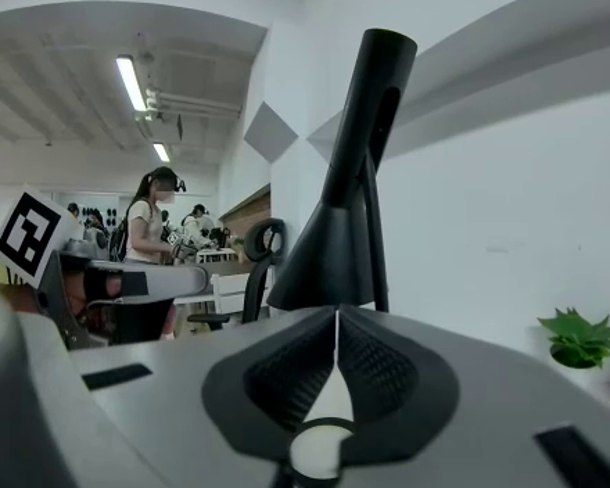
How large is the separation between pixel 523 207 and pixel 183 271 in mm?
558

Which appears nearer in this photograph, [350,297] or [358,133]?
[358,133]

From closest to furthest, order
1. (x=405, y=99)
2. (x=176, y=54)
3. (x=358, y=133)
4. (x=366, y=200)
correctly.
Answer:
(x=358, y=133)
(x=366, y=200)
(x=405, y=99)
(x=176, y=54)

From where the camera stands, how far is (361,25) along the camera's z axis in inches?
15.44

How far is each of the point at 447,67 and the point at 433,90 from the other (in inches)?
3.87

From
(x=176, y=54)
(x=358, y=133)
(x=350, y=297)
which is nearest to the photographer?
(x=358, y=133)

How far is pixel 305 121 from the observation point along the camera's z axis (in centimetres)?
74.8

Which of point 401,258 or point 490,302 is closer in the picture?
point 490,302

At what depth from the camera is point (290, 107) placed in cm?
73.1

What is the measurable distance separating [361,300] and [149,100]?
11.287ft

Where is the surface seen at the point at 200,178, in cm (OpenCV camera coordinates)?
(-251.9, -146.9, 462.0)

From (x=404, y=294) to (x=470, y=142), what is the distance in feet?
1.508

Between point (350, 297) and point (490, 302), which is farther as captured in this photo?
point (490, 302)

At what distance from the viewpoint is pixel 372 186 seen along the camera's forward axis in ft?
0.530

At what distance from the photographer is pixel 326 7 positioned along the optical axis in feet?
1.768

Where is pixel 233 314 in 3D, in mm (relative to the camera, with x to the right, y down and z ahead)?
(-414, 411, 1215)

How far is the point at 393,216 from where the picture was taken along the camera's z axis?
604 millimetres

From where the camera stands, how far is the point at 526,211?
11.13 inches

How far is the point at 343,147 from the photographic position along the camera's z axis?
0.511ft

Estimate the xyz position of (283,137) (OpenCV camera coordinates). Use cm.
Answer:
(-10.2, -45.1, 82.7)

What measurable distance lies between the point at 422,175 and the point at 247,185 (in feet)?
5.532

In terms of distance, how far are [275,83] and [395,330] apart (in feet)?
3.063

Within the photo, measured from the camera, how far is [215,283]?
3.877ft
